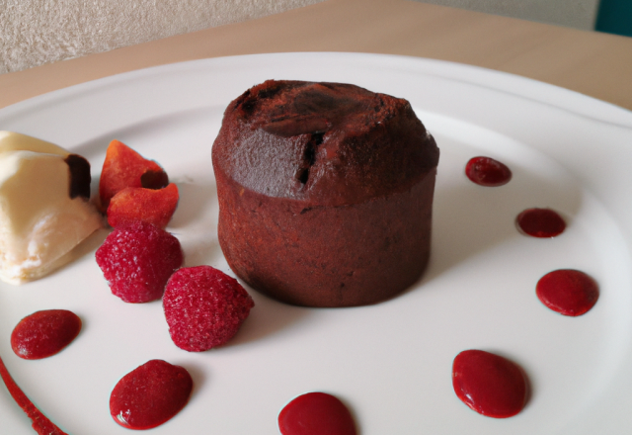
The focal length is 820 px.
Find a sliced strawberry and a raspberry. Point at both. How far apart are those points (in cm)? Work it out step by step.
Sliced strawberry: at (143, 206), depth ~ 27.2 cm
Raspberry: at (204, 307), depth ~ 22.6 cm
Gap across the image ~ 3.9 cm
Depth gap = 27.2 - 22.6 = 4.6 cm
Total distance = sqrt(gap across the image**2 + depth gap**2) = sqrt(3.9**2 + 4.6**2) = 6.0 cm
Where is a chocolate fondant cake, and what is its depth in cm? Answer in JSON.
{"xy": [325, 193], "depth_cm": 22.2}
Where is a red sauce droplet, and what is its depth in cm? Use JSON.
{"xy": [150, 394], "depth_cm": 21.6}
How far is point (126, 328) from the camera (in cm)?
23.9
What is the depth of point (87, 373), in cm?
22.6
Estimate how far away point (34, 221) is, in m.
0.258
